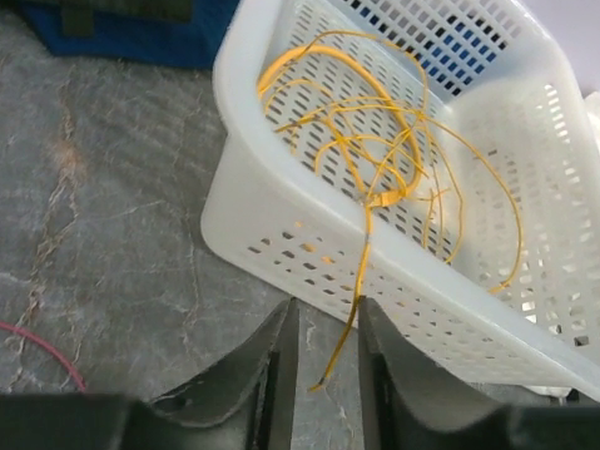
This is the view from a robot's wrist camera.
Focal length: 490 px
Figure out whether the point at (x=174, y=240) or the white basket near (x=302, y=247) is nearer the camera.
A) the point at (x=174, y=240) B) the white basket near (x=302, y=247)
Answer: B) the white basket near (x=302, y=247)
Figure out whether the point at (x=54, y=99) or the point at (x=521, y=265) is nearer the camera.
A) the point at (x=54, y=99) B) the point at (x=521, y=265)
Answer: A) the point at (x=54, y=99)
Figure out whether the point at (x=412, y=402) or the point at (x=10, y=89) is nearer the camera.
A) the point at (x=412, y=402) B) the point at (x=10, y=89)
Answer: A) the point at (x=412, y=402)
